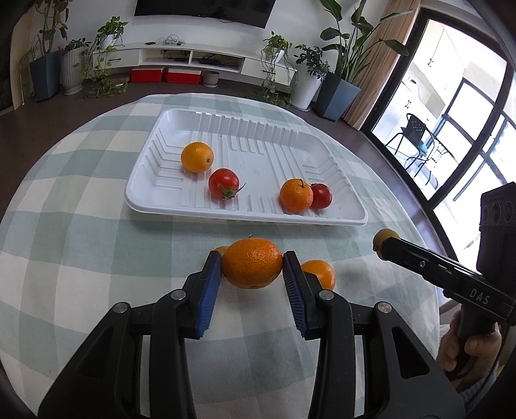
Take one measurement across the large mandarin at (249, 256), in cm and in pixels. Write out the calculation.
Real size ≈ 3.3 cm
Opposite edges: (243, 238), (260, 288)
Size in the image = sqrt((260 - 243)^2 + (288 - 238)^2) = 53 px
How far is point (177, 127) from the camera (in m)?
0.305
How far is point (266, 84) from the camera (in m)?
1.897
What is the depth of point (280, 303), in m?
0.174
